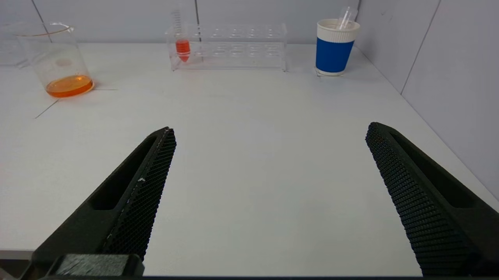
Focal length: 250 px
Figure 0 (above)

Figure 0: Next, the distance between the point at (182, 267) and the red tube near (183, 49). Straight line: 42.7 centimetres.
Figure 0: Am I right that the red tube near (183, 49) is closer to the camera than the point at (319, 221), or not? No.
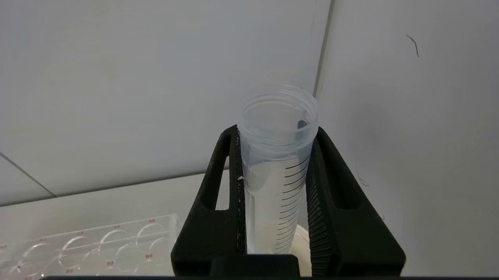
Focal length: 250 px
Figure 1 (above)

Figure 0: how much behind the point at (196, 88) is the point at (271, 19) The point at (271, 19) is 17.6 centimetres farther back.
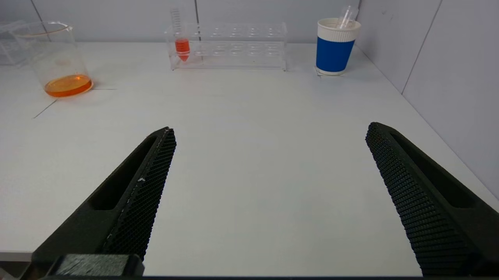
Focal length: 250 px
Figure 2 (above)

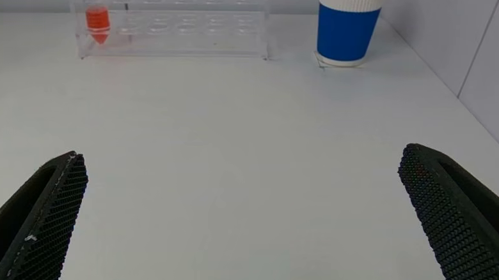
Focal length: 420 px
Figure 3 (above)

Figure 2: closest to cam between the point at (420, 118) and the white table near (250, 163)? The closer one is the white table near (250, 163).
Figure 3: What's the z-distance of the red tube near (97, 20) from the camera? It's 50.5 centimetres away.
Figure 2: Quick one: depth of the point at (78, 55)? 42.9 centimetres.
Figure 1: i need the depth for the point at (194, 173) That's 40.7 centimetres.
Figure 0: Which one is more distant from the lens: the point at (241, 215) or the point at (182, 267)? It would be the point at (241, 215).
